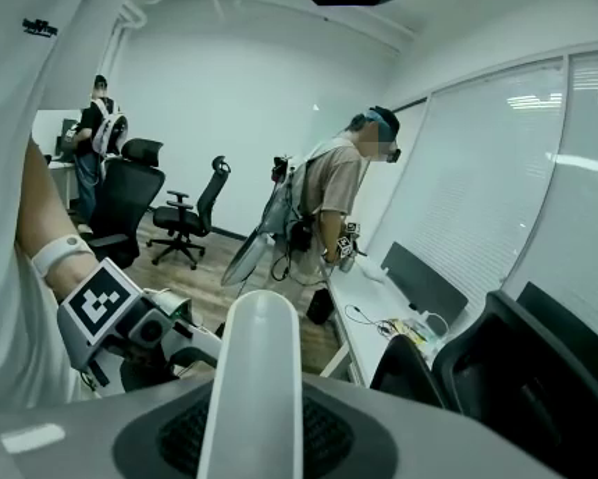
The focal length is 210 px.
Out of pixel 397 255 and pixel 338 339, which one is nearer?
pixel 397 255

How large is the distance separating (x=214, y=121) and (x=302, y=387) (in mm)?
3130

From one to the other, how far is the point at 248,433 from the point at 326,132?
10.330 ft

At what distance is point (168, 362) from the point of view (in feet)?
0.49

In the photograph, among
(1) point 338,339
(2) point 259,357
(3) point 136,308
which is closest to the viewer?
(2) point 259,357

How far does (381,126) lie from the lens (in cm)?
93.7

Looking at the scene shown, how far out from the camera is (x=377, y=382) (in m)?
0.38

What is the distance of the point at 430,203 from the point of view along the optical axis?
1435mm

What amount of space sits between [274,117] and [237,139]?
576 millimetres

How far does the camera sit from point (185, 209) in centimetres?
185.9

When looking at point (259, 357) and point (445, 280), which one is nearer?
point (259, 357)

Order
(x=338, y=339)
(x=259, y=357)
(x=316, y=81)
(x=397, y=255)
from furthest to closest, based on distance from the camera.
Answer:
1. (x=316, y=81)
2. (x=338, y=339)
3. (x=397, y=255)
4. (x=259, y=357)

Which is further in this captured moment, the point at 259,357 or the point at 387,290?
the point at 387,290

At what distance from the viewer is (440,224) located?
1287 mm

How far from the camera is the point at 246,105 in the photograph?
2516 millimetres

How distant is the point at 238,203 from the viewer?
293.2cm

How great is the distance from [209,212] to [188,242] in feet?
1.49

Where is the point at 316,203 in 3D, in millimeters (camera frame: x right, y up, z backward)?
(82, 165, -990)

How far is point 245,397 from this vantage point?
0.07 metres

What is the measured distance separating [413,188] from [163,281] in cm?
230.2

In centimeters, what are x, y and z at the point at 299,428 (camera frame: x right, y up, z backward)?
(0.4, -7.9, -6.9)

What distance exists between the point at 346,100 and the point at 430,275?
2.55 meters

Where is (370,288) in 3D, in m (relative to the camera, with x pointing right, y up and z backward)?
(0.433, -0.285, -1.231)
